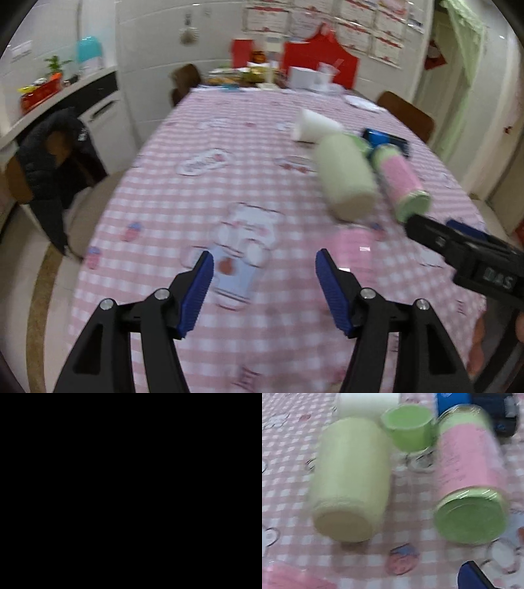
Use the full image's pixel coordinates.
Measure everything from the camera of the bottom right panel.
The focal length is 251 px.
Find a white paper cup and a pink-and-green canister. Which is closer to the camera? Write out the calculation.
White paper cup: at (366, 401), depth ≈ 33.1 cm
Pink-and-green canister: at (471, 473), depth ≈ 17.6 cm
Comparison: 17.6 < 33.1
Answer: pink-and-green canister
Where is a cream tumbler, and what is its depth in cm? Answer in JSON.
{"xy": [352, 477], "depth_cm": 20.3}
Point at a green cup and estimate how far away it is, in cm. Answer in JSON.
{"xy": [409, 427], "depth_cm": 27.8}
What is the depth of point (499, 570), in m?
0.181
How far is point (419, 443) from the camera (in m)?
0.294
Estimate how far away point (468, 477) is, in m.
0.174
